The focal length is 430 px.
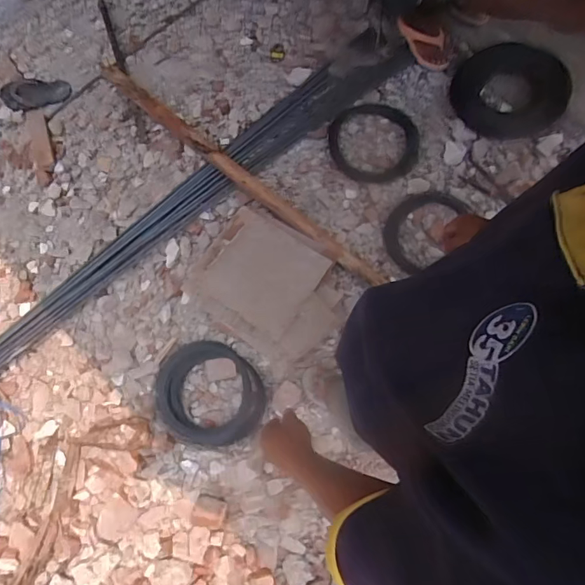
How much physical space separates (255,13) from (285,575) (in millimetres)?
1849

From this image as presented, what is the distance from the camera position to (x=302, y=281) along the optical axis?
131.2 centimetres

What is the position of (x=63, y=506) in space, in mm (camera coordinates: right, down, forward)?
(-725, 676, 1339)

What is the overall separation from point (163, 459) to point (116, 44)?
4.848 ft

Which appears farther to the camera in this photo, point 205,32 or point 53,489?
point 205,32

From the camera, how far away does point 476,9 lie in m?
1.365

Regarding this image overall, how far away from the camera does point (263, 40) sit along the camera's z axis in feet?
5.052

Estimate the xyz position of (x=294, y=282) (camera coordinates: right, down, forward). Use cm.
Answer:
(0.6, -3.1, 130.3)

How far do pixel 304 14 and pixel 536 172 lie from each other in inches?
37.96

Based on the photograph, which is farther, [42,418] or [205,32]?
[205,32]

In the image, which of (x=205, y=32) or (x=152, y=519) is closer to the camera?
(x=152, y=519)

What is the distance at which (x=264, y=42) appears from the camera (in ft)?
5.038

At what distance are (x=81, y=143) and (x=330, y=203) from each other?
915 mm

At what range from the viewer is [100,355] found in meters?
1.417

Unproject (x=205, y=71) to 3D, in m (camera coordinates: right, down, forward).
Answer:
(-0.307, -0.774, 1.523)

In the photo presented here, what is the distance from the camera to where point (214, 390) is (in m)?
1.383

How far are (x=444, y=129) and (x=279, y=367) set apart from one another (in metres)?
0.966

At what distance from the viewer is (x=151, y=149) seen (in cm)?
151.2

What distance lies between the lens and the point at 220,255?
1.353 metres

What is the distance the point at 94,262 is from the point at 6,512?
0.834 metres

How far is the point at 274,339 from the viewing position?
1.304 metres
